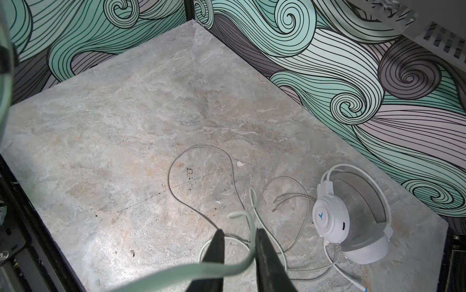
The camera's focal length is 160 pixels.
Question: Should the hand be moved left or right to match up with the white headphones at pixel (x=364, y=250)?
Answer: right

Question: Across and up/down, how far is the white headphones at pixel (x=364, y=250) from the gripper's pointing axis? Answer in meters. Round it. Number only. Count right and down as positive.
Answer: (0.26, 0.25)

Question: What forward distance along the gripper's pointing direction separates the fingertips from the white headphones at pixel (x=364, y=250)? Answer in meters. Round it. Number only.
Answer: 0.15

